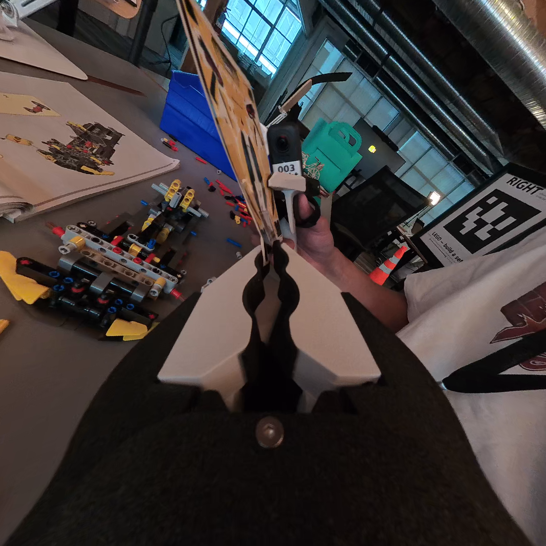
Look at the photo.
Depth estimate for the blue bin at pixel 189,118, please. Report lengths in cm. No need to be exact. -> 45 cm.
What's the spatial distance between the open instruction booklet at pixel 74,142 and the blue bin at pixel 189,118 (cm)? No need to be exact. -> 24 cm.
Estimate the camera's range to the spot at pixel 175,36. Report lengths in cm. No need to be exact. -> 454 cm.
